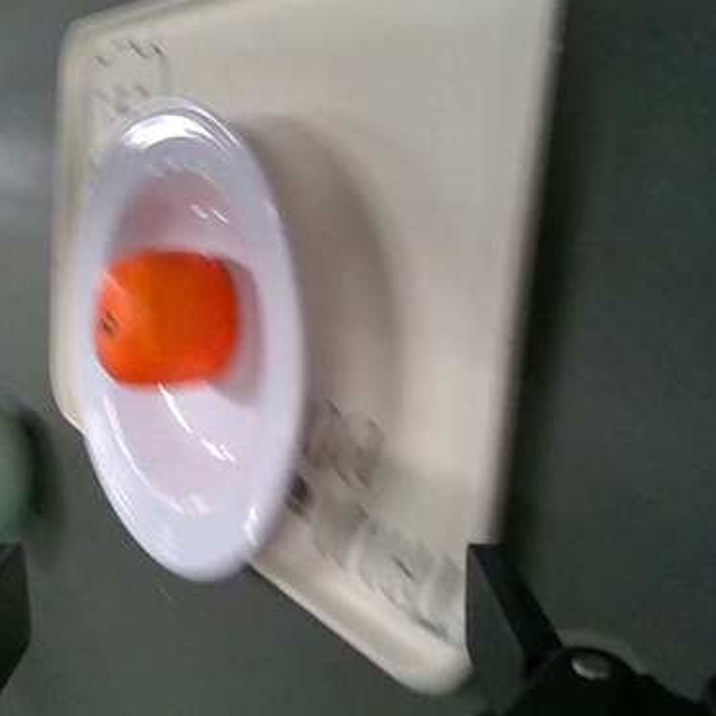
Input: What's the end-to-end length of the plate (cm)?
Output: About 22.9 cm.
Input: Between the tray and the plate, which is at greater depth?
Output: The plate.
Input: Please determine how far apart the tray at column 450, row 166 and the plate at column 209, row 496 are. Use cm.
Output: About 19.6 cm.
